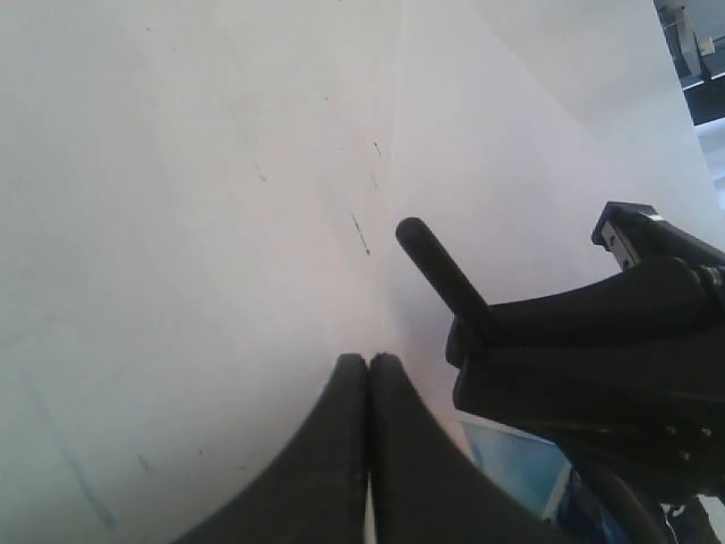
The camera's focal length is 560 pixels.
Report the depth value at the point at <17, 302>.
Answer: 104 millimetres
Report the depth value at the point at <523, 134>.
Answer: 287 millimetres
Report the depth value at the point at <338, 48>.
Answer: 195 millimetres
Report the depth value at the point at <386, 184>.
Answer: 194 millimetres
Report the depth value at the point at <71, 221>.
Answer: 115 millimetres
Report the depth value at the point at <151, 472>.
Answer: 112 millimetres
